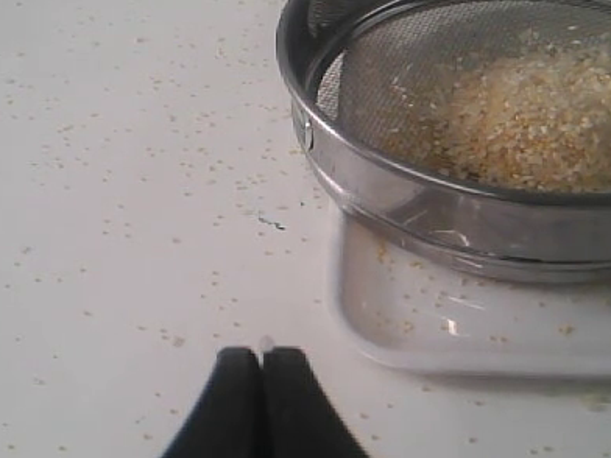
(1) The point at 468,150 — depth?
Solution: about 31.5 centimetres
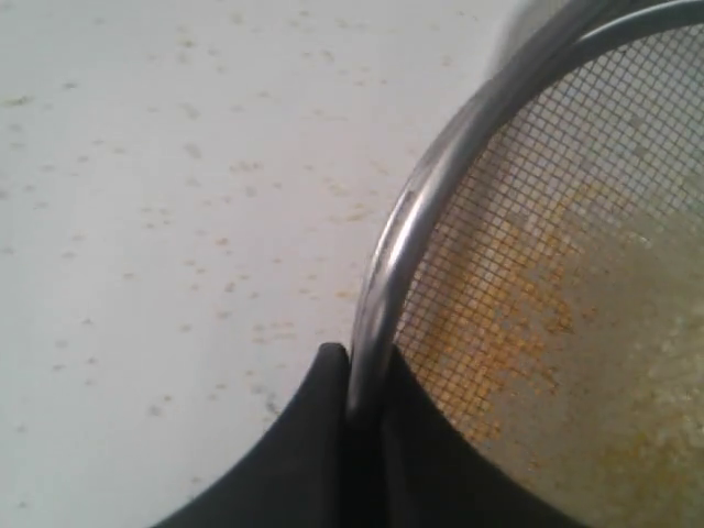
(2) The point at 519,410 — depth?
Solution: about 18.6 centimetres
